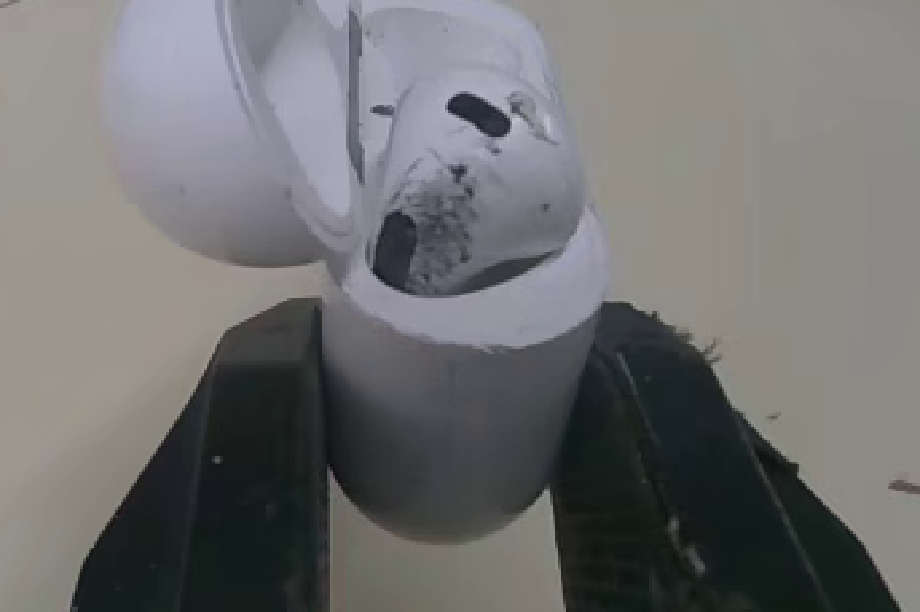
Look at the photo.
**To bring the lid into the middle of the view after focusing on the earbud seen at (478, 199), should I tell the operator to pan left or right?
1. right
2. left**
2. left

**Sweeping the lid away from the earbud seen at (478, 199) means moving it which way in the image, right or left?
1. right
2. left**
2. left

